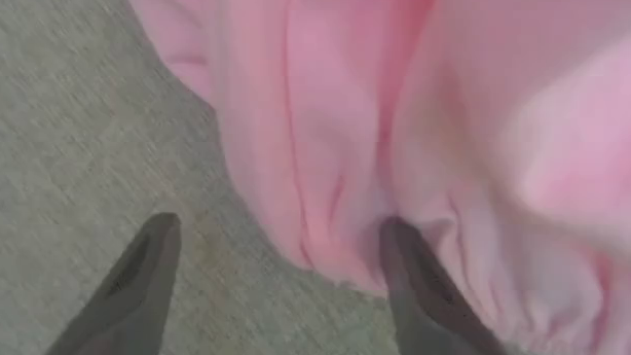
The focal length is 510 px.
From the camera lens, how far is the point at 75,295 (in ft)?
0.43

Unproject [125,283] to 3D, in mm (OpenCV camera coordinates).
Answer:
(-34, 19, 86)

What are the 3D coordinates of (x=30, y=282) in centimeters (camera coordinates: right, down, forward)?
(-7.8, 2.9, 13.0)

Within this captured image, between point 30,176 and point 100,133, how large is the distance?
0.02 metres

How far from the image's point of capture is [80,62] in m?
0.14

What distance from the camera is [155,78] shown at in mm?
134

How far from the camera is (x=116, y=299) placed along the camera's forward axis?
0.264ft

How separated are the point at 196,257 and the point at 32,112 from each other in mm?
63

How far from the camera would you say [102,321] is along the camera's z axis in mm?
76

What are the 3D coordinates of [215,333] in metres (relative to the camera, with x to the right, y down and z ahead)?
(-0.026, 0.040, 0.126)

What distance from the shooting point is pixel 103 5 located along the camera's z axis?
13.7 cm

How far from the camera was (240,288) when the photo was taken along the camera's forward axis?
127 mm

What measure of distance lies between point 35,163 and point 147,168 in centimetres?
3.4

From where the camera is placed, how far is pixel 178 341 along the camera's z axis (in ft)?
0.41

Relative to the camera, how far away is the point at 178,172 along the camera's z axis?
0.13 m
